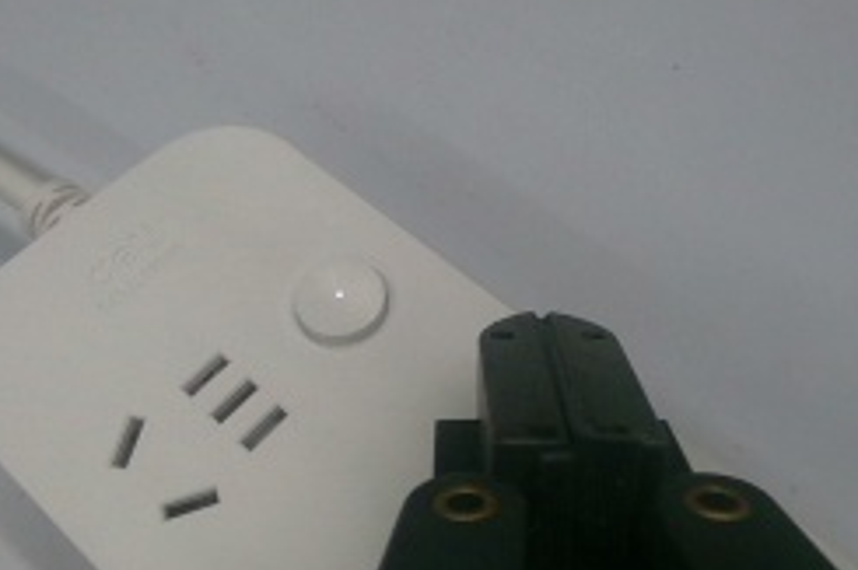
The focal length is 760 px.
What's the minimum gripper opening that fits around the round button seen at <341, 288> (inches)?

0.5

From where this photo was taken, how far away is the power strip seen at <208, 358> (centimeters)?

11.4

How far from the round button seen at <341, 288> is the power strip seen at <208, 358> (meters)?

0.022

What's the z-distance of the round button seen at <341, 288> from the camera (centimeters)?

11.8

